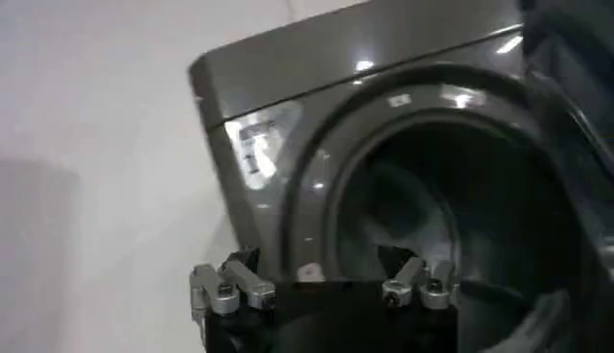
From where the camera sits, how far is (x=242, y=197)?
0.48 meters

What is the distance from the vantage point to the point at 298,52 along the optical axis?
1.732 feet

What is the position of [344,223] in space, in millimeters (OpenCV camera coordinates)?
(64, 74, 506)

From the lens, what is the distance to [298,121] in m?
0.50

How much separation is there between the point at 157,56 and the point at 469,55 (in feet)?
4.17

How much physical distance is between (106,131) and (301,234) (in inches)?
45.38

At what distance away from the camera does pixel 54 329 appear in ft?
3.56

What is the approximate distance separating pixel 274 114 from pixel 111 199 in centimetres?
99.8

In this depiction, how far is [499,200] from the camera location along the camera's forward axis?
1.742 feet

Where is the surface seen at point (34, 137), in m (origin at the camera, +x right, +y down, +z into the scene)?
(-1.086, -0.157, 1.260)

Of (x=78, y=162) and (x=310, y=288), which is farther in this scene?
(x=78, y=162)

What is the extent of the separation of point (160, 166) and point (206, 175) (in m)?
0.19

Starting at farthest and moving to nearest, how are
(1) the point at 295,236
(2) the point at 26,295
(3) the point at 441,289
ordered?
(2) the point at 26,295 > (1) the point at 295,236 > (3) the point at 441,289

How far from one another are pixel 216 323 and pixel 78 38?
1681 mm

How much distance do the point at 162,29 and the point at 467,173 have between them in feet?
4.62

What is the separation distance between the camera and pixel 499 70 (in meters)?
0.52

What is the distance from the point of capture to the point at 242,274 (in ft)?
0.61

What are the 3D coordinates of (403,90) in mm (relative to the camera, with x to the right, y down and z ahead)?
(165, -144, 529)

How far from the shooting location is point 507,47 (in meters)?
0.54

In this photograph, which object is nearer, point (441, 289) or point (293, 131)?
point (441, 289)

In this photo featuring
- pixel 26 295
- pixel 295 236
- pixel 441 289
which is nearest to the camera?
pixel 441 289

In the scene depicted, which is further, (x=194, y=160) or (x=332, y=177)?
(x=194, y=160)

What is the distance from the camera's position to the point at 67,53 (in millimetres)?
1357
